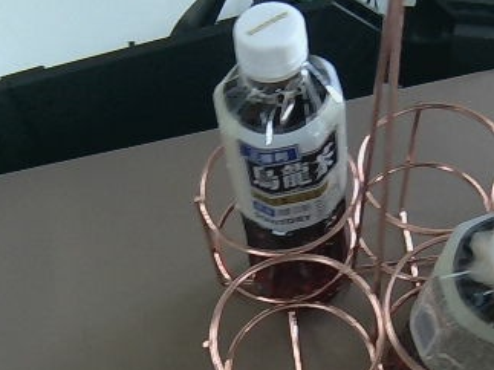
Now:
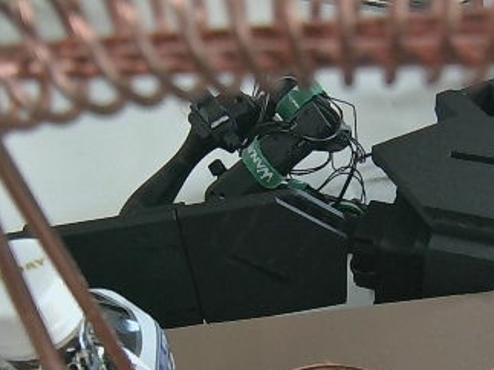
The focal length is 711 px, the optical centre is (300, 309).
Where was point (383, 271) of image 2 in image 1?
[412, 63]
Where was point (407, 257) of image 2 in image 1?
[434, 47]
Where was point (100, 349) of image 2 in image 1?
[311, 77]
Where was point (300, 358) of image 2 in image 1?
[364, 132]
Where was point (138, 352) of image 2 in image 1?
[329, 81]
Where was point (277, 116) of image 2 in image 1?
out of view
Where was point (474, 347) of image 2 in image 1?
out of view
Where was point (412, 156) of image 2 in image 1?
out of view
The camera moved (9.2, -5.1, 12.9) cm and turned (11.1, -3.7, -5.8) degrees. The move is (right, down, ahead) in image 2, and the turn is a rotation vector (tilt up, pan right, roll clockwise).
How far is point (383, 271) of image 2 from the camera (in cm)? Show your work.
In image 1: (412, 63)
Lens distortion: small
Corrected for the turn = (412, 63) rotated by (-11.1, 3.7, 5.8) degrees = (470, 221)
Parallax in x = 470 − 383 = 87 px
Pixels from centre = 470 − 300 = 170 px
Depth = (focal length × move right − pixels from centre × move ahead) / parallax = (711 × 9.2 − 170 × 12.9) / 87 = (6541.2 − 2193) / 87 = 4348.2 / 87 = 50.0 cm
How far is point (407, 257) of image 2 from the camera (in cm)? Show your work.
In image 1: (434, 47)
Lens distortion: small
Corrected for the turn = (434, 47) rotated by (-11.1, 3.7, 5.8) degrees = (493, 208)
Parallax in x = 493 − 407 = 86 px
Pixels from centre = 493 − 300 = 193 px
Depth = (focal length × move right − pixels from centre × move ahead) / parallax = (711 × 9.2 − 193 × 12.9) / 86 = (6541.2 − 2489.7) / 86 = 4051.5 / 86 = 47.1 cm
